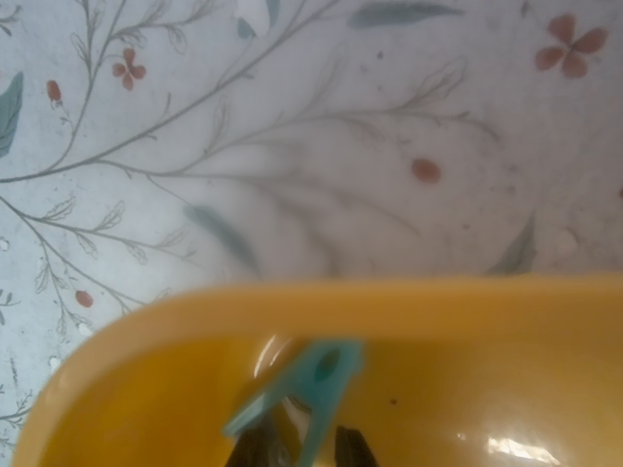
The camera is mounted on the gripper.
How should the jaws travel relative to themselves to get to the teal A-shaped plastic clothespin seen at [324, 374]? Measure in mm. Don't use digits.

Right six millimetres, up sixteen millimetres, forward eleven millimetres

